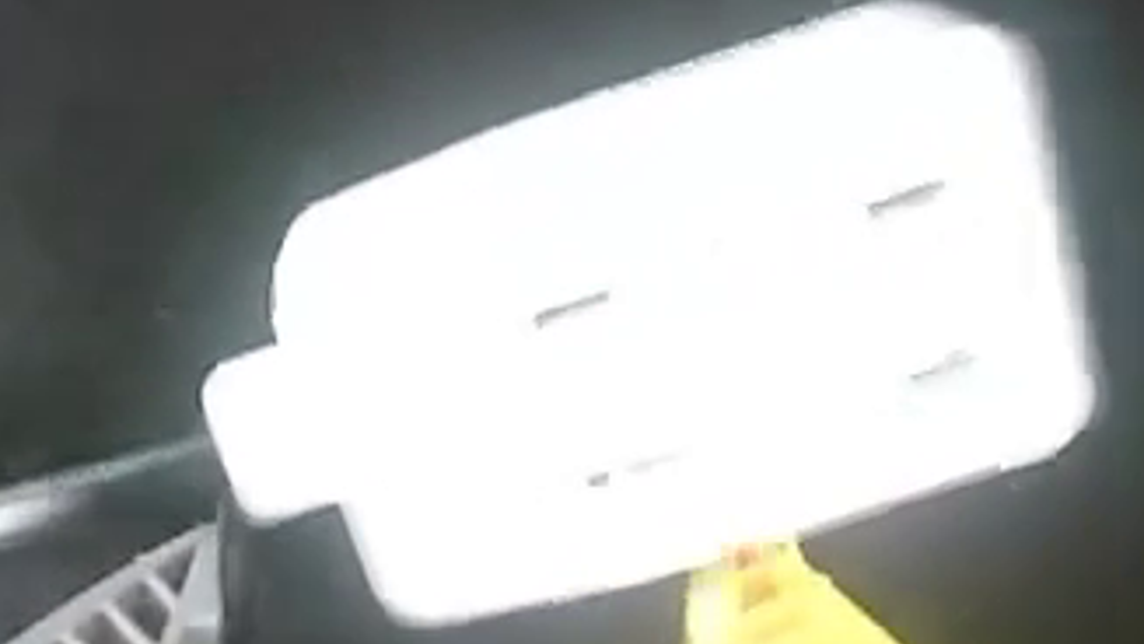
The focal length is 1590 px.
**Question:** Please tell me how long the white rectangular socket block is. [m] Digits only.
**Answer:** 0.058

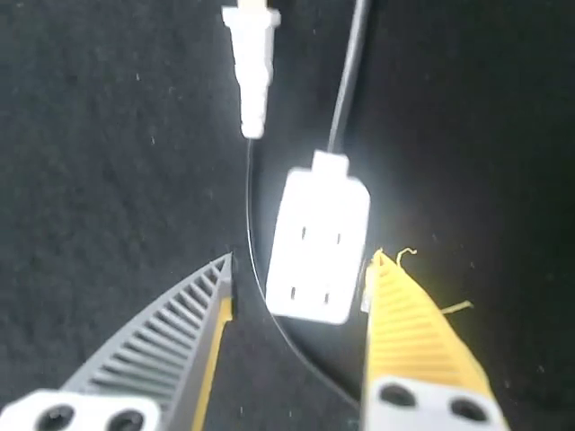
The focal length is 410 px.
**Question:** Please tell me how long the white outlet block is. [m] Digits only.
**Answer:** 0.056

